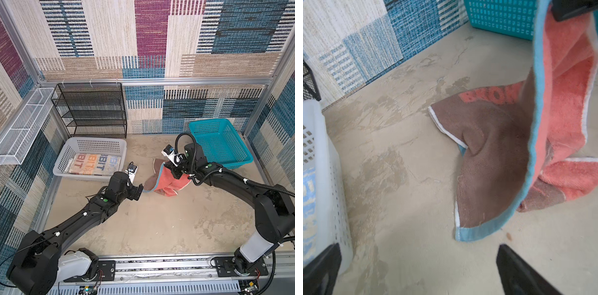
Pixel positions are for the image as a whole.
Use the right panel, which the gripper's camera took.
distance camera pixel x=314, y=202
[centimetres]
~20.4 centimetres
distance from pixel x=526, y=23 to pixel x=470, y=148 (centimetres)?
~29.6 centimetres
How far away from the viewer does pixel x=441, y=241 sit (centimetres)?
~21.3 centimetres
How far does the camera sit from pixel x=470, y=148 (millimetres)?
~255 millimetres
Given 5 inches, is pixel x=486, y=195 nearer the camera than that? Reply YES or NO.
NO
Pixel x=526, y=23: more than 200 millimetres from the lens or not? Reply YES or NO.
YES
